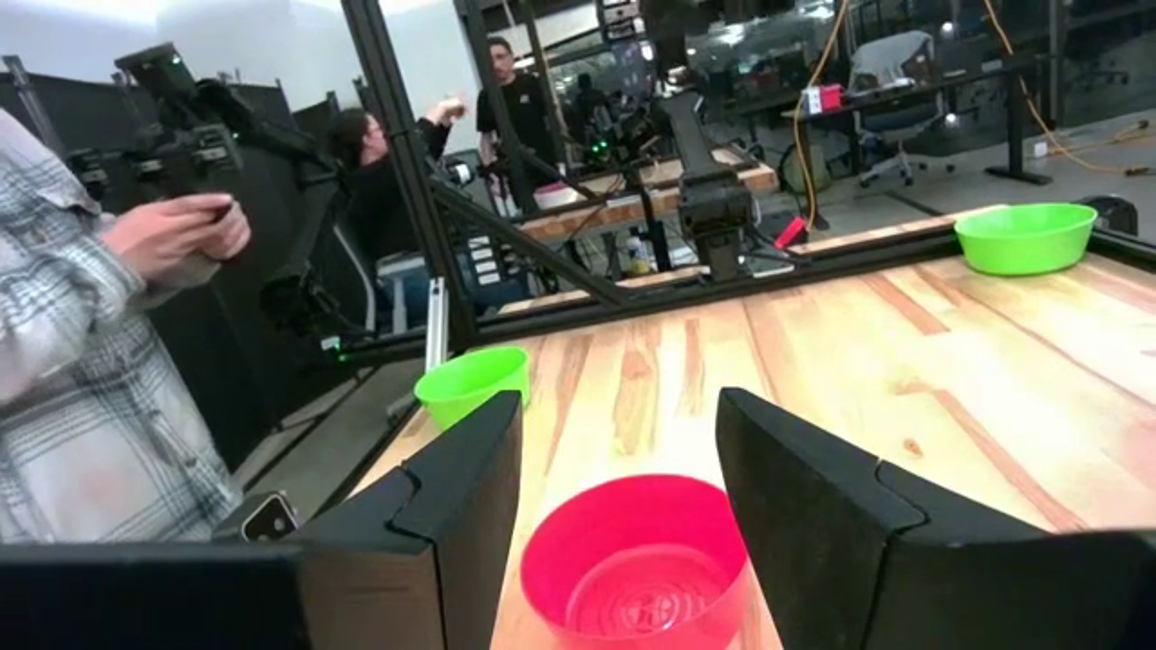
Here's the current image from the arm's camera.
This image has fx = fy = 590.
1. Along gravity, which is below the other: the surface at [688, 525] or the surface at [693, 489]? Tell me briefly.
The one that's lower is the surface at [688, 525].
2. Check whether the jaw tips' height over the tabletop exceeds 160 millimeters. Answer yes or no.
Yes.
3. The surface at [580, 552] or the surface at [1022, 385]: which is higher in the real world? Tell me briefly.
The one that's higher is the surface at [580, 552].
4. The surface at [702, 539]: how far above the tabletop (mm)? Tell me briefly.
Relative to the tabletop, the height of the surface at [702, 539] is 16 millimeters.
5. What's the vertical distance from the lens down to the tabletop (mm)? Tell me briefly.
The camera is 258 millimeters above the tabletop.
